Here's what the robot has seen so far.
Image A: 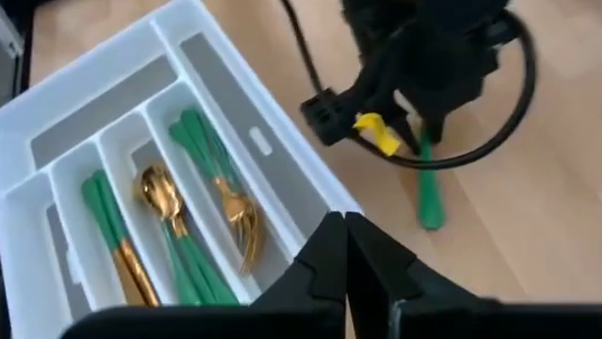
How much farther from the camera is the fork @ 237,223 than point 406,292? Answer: Estimated 28.4cm.
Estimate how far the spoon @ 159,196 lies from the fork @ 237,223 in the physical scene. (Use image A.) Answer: About 8.1cm, straight-line.
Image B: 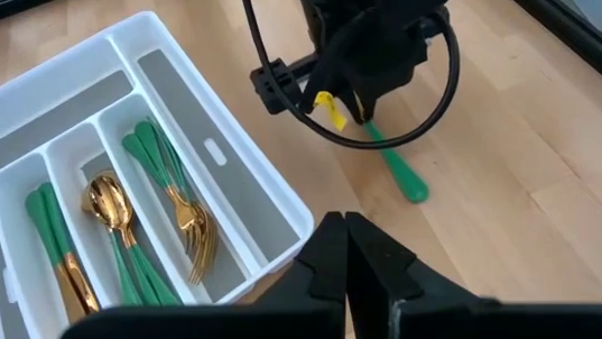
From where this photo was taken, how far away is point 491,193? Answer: Maybe 33.4cm.
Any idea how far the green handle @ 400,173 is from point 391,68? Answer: Around 11.8cm.
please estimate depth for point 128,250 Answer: 33.8cm, roughly.
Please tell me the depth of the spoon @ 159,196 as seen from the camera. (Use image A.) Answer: Maybe 35.6cm.
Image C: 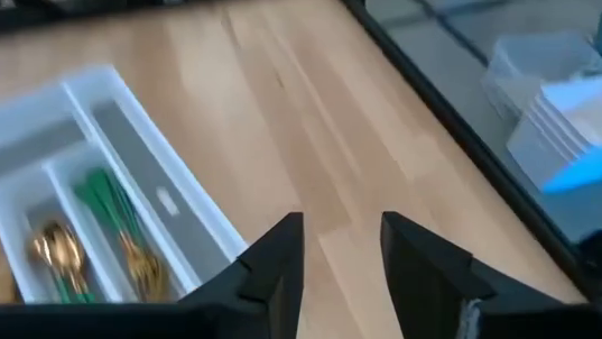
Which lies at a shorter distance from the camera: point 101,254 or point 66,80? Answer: That's point 101,254.
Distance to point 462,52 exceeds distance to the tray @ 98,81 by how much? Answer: That's about 179.4cm.
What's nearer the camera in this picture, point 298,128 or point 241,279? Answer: Going with point 241,279.
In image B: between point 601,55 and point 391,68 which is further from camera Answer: Point 601,55 sits farther back.
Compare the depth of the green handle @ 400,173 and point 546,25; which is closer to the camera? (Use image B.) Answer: The green handle @ 400,173.
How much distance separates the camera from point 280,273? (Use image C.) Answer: 6.9cm.
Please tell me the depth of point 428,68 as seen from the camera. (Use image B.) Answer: That's 42.2cm.
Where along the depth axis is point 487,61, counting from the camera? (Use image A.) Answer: That's 23.2cm.
